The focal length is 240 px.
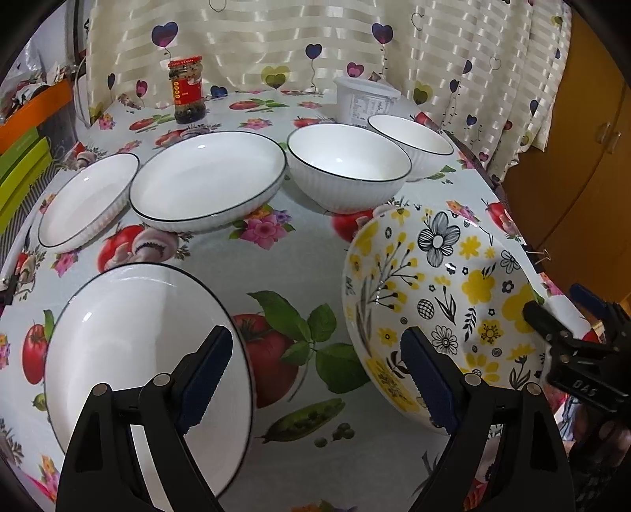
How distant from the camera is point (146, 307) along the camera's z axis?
5.62 inches

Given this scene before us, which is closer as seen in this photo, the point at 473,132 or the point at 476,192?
the point at 476,192

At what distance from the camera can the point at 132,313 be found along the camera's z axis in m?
0.14

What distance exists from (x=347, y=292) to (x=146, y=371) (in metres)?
0.14

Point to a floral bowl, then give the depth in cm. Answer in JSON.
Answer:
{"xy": [434, 291], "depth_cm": 18.3}

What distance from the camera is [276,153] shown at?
0.25 metres

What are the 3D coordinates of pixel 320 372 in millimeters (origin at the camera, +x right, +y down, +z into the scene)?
(5, 71, 148)

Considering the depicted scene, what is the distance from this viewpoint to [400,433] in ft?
0.41

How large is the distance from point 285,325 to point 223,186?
0.17 m

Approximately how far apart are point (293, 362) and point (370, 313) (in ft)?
0.20

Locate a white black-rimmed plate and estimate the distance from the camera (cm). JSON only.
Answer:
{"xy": [138, 347], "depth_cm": 13.3}

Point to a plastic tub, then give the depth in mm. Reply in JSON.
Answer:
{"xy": [366, 102], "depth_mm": 315}

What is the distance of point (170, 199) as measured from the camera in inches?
8.98

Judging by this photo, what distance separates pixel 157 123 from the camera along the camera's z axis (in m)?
0.37

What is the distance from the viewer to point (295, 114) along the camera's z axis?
400 millimetres

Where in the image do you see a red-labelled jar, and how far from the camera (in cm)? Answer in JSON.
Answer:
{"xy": [187, 88], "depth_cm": 30.4}

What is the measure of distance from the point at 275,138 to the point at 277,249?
0.703 ft

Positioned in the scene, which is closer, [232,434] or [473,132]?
[232,434]

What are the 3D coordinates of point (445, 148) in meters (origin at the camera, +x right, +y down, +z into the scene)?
(0.177, -0.157, 0.264)

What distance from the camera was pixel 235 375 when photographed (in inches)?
4.60

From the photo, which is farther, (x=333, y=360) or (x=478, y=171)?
(x=478, y=171)
